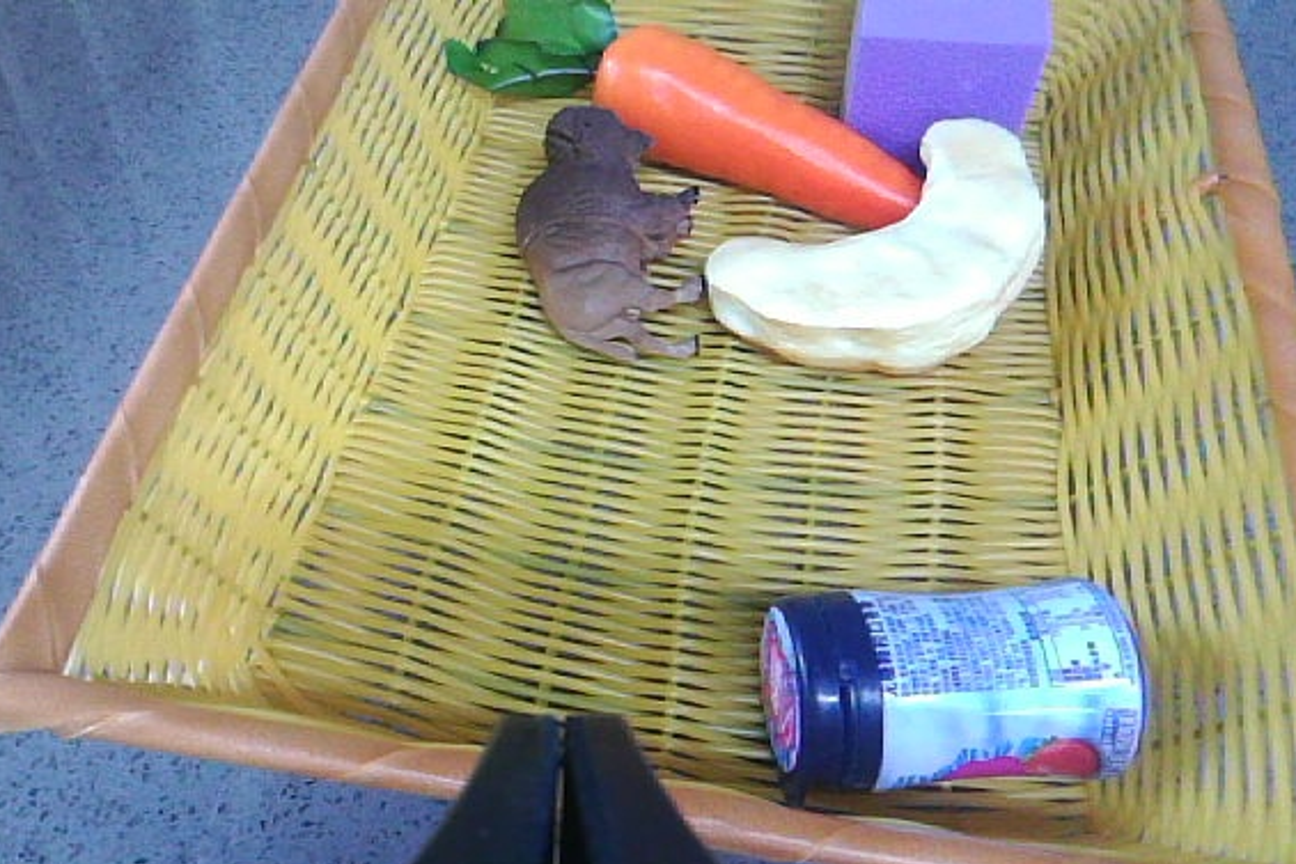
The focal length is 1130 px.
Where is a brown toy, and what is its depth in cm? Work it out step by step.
Location: (590, 228)
Edges: (517, 236), (691, 228)
Apparent span = √((691 - 517)² + (236 - 228)²) = 174 px
Real span ≈ 6.0 cm
Distance from the camera = focal length · real span / apparent span = 1130 · 6.0 / 174 = 39.0 cm
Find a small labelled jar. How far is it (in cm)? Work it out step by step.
Location: (891, 688)
Edges: (946, 595), (961, 778)
Apparent span = √((961 - 946)² + (778 - 595)²) = 184 px
Real span ≈ 4.3 cm
Distance from the camera = focal length · real span / apparent span = 1130 · 4.3 / 184 = 26.4 cm
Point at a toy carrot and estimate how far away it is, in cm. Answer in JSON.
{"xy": [716, 120], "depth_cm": 39.0}
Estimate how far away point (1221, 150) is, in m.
0.342
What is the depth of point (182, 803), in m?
0.295
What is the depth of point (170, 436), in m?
0.272
